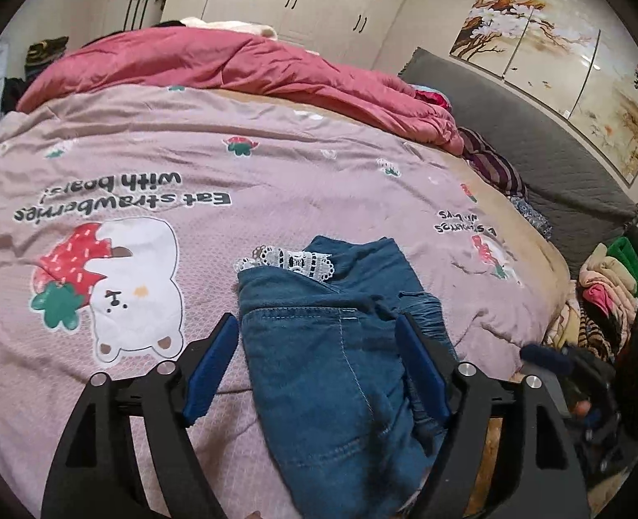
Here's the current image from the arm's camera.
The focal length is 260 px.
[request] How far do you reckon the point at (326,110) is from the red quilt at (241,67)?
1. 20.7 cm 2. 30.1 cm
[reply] 2
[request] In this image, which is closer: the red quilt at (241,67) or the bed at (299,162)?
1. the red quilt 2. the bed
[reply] 2
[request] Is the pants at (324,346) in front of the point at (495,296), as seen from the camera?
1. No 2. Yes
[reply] 2
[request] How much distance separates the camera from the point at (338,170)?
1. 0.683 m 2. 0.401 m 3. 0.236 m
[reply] 2
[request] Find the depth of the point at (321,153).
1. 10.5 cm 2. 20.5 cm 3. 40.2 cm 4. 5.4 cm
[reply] 3
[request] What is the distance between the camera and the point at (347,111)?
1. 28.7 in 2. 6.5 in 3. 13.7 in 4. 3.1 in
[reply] 1
